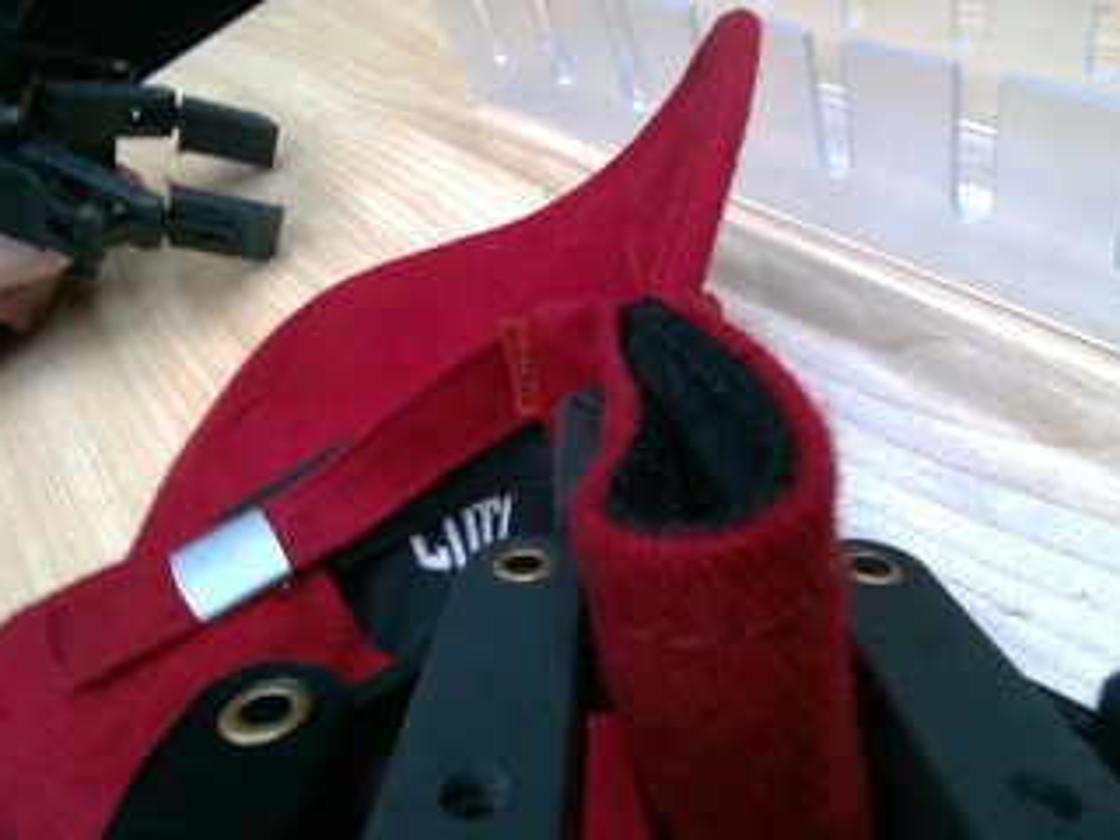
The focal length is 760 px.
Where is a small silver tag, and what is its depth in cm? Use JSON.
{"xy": [229, 565], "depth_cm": 19.0}
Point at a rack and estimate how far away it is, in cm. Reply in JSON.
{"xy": [1041, 176], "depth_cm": 16.6}
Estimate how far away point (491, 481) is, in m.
0.19
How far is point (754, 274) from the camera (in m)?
0.23
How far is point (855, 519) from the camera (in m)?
0.18
